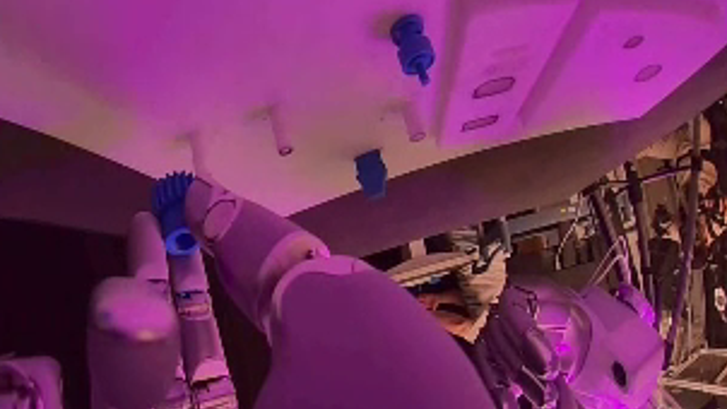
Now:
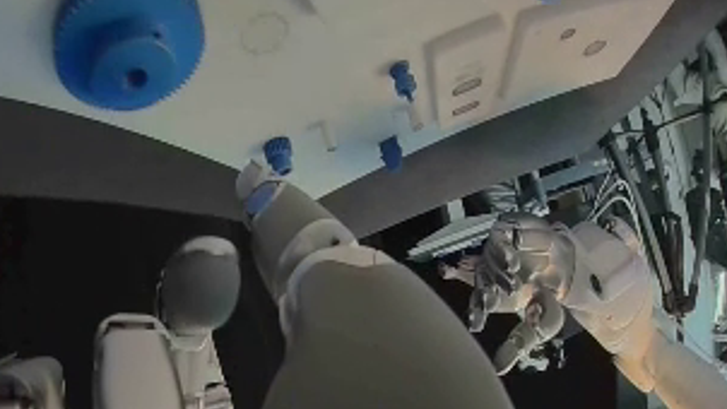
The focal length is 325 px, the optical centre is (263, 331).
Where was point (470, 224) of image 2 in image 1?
[431, 261]
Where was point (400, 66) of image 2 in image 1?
[410, 23]
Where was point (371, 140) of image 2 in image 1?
[345, 152]
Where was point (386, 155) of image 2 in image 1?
[364, 174]
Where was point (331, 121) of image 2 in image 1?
[287, 109]
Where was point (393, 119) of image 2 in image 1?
[381, 122]
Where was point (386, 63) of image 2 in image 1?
[387, 14]
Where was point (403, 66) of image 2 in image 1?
[414, 23]
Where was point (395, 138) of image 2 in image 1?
[379, 152]
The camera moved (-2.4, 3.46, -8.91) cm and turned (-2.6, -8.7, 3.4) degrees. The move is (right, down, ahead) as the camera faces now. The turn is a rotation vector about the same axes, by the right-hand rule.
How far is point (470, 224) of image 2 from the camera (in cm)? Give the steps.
In image 1: (431, 261)
Lens distortion: too large to triangulate
Depth by eye ≈ 137.8 cm
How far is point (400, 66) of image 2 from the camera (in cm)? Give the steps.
In image 1: (410, 23)
Lens distortion: too large to triangulate
Depth by eye ≈ 17.0 cm
